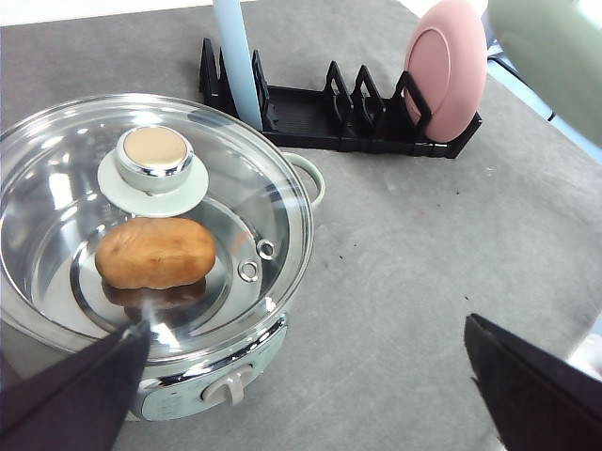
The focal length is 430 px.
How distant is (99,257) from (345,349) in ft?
0.829

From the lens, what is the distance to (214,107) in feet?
1.729

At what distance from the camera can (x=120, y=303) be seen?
14.76 inches

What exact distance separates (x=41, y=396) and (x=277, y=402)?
341mm

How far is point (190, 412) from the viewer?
0.316 metres

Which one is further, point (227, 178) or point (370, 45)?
point (370, 45)

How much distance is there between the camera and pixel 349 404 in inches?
16.29

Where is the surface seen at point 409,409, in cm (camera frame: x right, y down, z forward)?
(9.6, 18.4, 42.8)

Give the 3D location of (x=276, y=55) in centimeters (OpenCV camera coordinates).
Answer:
(-6.5, -29.8, 75.4)

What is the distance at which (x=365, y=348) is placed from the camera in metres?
0.455

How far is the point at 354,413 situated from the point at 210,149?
0.287 metres

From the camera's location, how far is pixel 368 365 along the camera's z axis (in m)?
0.444

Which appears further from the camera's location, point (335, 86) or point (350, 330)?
point (335, 86)

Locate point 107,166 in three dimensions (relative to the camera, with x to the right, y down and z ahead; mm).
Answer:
(-139, -39, 290)

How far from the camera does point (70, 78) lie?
574 millimetres

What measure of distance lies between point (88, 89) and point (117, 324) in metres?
0.360

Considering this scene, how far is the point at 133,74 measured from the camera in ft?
2.018

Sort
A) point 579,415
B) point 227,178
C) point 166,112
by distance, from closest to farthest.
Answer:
point 579,415
point 166,112
point 227,178

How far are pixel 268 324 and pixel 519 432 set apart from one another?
22.6cm

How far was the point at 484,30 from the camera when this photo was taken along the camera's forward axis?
55.8 cm

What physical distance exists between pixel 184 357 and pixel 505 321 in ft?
1.366

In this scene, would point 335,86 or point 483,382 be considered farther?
point 335,86

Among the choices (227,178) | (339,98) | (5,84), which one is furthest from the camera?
(339,98)
